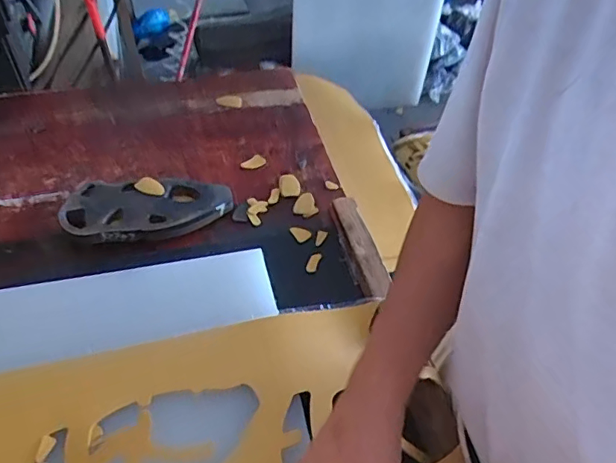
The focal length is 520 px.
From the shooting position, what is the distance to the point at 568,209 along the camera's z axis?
26.6 centimetres

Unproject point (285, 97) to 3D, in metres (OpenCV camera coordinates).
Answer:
(-0.039, -0.229, 0.884)

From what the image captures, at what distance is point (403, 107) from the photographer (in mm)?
2404

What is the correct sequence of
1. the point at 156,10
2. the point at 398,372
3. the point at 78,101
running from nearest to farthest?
the point at 398,372, the point at 78,101, the point at 156,10

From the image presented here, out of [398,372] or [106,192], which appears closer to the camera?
[398,372]

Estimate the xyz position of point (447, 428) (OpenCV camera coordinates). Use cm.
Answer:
(13.9, 19.6, 51.6)

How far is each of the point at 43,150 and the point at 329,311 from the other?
1.687ft

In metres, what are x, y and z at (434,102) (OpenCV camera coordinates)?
(0.569, -0.579, 2.325)

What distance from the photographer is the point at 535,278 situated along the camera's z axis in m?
0.300

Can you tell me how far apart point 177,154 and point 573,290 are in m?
0.629

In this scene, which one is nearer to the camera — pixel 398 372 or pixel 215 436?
pixel 398 372

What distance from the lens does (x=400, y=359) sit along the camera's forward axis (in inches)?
15.86

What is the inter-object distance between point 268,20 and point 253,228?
1774mm

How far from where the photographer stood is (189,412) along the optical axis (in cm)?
48.5

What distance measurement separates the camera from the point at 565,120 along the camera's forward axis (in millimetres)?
261

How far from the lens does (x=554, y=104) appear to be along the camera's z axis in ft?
0.879

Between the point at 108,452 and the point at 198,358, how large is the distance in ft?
0.381

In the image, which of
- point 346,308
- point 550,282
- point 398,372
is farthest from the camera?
point 346,308

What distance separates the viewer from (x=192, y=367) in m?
0.522

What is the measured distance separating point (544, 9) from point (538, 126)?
0.194ft

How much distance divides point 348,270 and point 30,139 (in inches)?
20.90

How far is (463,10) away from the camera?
245.4 cm

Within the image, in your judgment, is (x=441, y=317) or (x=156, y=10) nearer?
(x=441, y=317)
